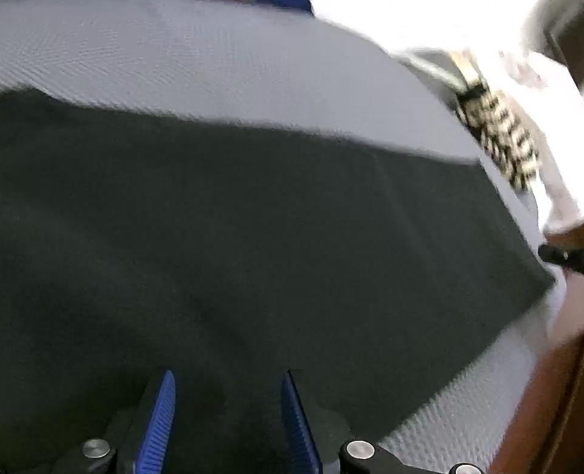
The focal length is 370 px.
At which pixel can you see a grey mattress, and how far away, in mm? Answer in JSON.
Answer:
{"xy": [164, 54], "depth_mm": 277}

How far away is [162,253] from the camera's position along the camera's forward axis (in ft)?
0.518

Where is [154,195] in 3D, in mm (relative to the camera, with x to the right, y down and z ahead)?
(-67, -22, 177)

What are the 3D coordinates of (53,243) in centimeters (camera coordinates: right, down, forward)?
(-9.5, 0.0, 12.8)

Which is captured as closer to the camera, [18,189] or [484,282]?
[18,189]

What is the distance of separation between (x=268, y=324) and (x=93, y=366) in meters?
0.080

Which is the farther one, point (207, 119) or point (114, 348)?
point (207, 119)

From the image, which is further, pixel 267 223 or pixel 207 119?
pixel 207 119

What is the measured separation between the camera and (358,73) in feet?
1.553

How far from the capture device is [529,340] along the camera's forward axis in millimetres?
299

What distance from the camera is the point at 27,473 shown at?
0.180 feet

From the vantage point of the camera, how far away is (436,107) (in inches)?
23.00

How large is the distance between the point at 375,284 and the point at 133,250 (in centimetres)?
14.0

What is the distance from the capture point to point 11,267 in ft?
0.366

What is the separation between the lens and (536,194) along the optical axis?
83.4cm

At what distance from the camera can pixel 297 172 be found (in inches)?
9.85

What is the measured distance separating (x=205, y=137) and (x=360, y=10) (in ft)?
2.190

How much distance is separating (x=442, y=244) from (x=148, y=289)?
0.243 meters
